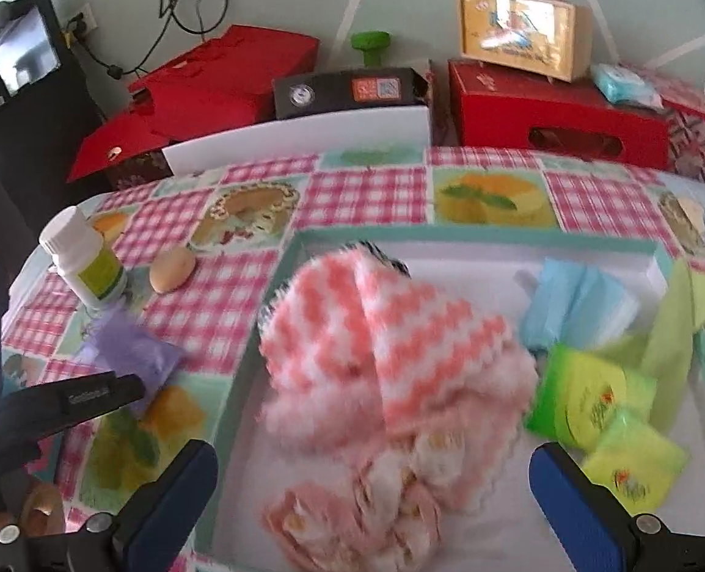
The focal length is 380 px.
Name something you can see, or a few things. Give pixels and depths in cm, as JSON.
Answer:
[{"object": "green packets", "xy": [589, 397], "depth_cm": 14.9}, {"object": "black box", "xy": [352, 88], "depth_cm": 43.8}]

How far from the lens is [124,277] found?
0.339m

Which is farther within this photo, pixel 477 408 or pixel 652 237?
pixel 652 237

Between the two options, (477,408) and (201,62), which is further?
(201,62)

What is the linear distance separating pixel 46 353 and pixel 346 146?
43.9 cm

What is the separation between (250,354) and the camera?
219 millimetres

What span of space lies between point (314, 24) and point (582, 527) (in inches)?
32.01

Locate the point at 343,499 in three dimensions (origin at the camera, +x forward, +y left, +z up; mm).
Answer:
(138, 4, -88)

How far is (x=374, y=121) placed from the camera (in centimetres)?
44.8

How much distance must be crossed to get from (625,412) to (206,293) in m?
0.308

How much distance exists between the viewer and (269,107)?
478mm

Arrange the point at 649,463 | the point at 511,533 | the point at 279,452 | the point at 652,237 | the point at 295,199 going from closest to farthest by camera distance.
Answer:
the point at 649,463 < the point at 511,533 < the point at 279,452 < the point at 652,237 < the point at 295,199

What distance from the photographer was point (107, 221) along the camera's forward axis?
451 mm

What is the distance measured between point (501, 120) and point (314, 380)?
43.8cm

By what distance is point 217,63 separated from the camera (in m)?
0.509

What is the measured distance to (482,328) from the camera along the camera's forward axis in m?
0.180

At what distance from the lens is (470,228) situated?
26.0 cm

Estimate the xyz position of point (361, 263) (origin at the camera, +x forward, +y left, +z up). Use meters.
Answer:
(0.187, -0.004, 0.011)
